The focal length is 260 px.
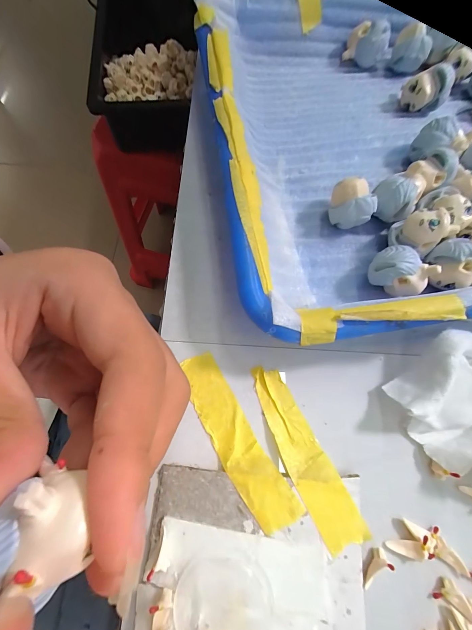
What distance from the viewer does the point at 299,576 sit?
0.101 metres

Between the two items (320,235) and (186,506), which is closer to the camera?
(186,506)

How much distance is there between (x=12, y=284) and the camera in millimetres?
76

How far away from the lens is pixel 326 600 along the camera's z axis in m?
0.100

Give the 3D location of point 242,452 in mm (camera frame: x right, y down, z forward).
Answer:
(3, 65, 120)

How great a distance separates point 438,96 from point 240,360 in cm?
22.0

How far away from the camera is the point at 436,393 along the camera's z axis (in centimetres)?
11.8

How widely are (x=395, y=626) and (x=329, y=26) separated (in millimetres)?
359

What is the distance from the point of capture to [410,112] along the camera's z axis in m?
0.201

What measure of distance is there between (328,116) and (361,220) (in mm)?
97

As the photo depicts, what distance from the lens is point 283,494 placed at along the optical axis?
0.112 metres

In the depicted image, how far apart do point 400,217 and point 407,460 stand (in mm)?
129

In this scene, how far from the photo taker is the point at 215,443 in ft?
0.398

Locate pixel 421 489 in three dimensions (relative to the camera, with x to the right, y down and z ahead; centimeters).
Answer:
(8.6, 8.2, 12.1)

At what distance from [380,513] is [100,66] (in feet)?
2.328

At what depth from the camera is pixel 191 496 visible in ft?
0.363

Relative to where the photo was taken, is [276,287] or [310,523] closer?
[310,523]

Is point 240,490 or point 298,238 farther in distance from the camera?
point 298,238

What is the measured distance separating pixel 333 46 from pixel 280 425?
0.283m

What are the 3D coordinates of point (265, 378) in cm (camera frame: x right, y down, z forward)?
(1.5, 3.3, 13.2)

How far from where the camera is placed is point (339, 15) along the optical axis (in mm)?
213
